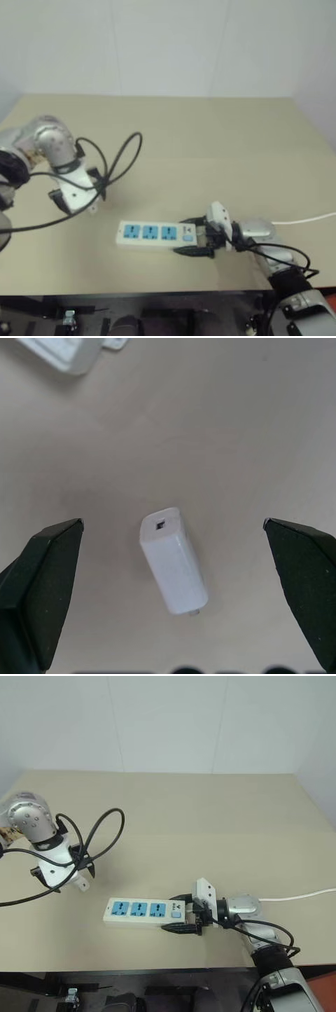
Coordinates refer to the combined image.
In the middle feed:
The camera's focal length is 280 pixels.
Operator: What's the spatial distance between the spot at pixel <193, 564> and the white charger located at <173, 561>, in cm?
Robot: 1.1 centimeters
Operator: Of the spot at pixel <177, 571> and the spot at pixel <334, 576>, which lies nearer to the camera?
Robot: The spot at pixel <334, 576>
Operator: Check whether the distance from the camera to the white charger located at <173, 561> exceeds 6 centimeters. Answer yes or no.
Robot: Yes
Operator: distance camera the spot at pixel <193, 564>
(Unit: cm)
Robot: 13.9 centimeters
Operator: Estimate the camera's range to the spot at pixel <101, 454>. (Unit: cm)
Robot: 14.1 centimeters
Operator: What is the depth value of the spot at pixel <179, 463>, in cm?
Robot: 14.6 centimeters
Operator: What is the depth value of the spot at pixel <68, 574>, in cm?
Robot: 8.3 centimeters
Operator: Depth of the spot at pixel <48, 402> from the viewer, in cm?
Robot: 12.9 centimeters
